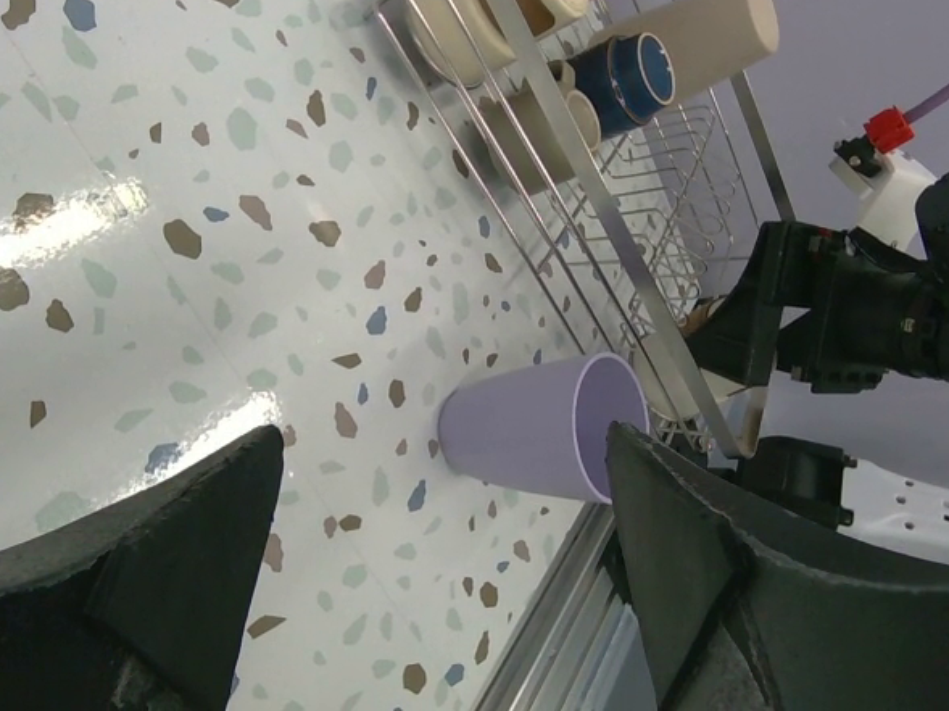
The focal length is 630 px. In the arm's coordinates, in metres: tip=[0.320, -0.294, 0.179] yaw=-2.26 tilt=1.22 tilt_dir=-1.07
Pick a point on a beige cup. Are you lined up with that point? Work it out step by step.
Beige cup: at (719, 29)
Where the gripper would land if lowered straight down: (167, 447)
Error right in the image ~ 0.303 m
Error up in the image ~ 0.302 m
Image right, in the arm's axes = (cos(yaw), sin(yaw)) = (cos(-2.26), sin(-2.26)) = (-0.636, -0.772)
Image up, in the arm's axes = (-sin(yaw), cos(yaw)) = (0.772, -0.636)
Move = error right * image right + error up * image up = 0.303 * (-0.636, -0.772) + 0.302 * (0.772, -0.636) = (0.040, -0.426) m
Target = tip + move = (0.320, -0.294) + (0.040, -0.426) = (0.360, -0.720) m
Length of the move = sqrt(0.040**2 + (-0.426)**2) = 0.428 m
Lined up (within 0.02 m)? 0.428 >= 0.02, so no
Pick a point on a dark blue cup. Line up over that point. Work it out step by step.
Dark blue cup: at (625, 74)
Where the gripper would land if lowered straight down: (167, 447)
Error right in the image ~ 0.230 m
Error up in the image ~ 0.245 m
Image right, in the arm's axes = (cos(yaw), sin(yaw)) = (cos(-2.26), sin(-2.26)) = (-0.636, -0.772)
Image up, in the arm's axes = (-sin(yaw), cos(yaw)) = (0.772, -0.636)
Move = error right * image right + error up * image up = 0.230 * (-0.636, -0.772) + 0.245 * (0.772, -0.636) = (0.043, -0.333) m
Target = tip + move = (0.320, -0.294) + (0.043, -0.333) = (0.363, -0.627) m
Length of the move = sqrt(0.043**2 + (-0.333)**2) = 0.336 m
Lined up to begin with (within 0.02 m)? 0.336 >= 0.02, so no
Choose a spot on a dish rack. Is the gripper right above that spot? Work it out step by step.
Dish rack: at (619, 244)
Where the gripper would land if lowered straight down: (167, 447)
Error right in the image ~ 0.199 m
Error up in the image ~ 0.117 m
Image right, in the arm's axes = (cos(yaw), sin(yaw)) = (cos(-2.26), sin(-2.26)) = (-0.636, -0.772)
Image up, in the arm's axes = (-sin(yaw), cos(yaw)) = (0.772, -0.636)
Move = error right * image right + error up * image up = 0.199 * (-0.636, -0.772) + 0.117 * (0.772, -0.636) = (-0.036, -0.228) m
Target = tip + move = (0.320, -0.294) + (-0.036, -0.228) = (0.284, -0.522) m
Length of the move = sqrt((-0.036)**2 + (-0.228)**2) = 0.231 m
Lined up (within 0.02 m)? 0.231 >= 0.02, so no
